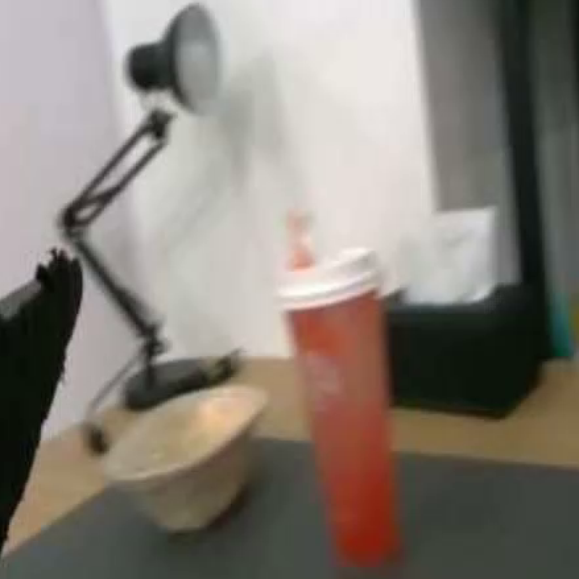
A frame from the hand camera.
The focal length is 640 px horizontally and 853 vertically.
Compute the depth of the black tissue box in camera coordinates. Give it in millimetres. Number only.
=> 751
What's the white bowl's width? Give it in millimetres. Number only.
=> 177
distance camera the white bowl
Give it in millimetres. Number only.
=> 575
